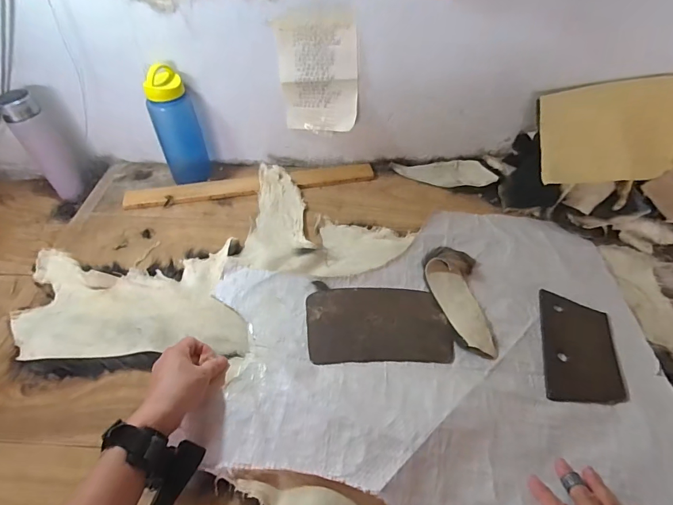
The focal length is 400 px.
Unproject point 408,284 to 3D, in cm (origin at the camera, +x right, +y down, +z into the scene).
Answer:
(11.4, 5.2, 64.2)

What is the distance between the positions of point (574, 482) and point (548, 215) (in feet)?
1.469

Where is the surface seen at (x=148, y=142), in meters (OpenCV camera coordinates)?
(-0.406, -0.237, 0.871)

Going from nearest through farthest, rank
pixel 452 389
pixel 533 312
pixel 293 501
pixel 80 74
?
pixel 293 501 → pixel 452 389 → pixel 533 312 → pixel 80 74

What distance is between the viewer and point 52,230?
0.791 metres

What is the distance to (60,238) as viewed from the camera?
2.488ft

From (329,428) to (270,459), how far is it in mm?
75

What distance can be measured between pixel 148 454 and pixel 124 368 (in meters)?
0.204

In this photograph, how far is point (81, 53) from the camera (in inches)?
27.62

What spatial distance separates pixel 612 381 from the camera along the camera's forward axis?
1.721 feet

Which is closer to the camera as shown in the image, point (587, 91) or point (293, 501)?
point (293, 501)

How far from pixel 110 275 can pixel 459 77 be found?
689 millimetres

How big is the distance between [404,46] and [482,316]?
18.32 inches

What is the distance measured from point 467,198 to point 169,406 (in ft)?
2.052

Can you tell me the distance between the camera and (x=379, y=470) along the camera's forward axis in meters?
0.440

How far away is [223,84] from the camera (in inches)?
29.42

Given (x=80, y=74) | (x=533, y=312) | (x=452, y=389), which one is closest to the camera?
(x=452, y=389)

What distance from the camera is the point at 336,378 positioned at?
0.526 meters

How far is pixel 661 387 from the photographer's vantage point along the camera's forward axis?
50.8 centimetres

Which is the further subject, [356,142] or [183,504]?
[356,142]

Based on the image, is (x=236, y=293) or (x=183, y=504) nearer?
(x=183, y=504)

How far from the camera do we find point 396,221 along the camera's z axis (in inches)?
29.86

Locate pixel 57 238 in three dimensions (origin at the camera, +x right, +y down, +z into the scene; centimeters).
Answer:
(-52.8, -2.6, 76.4)
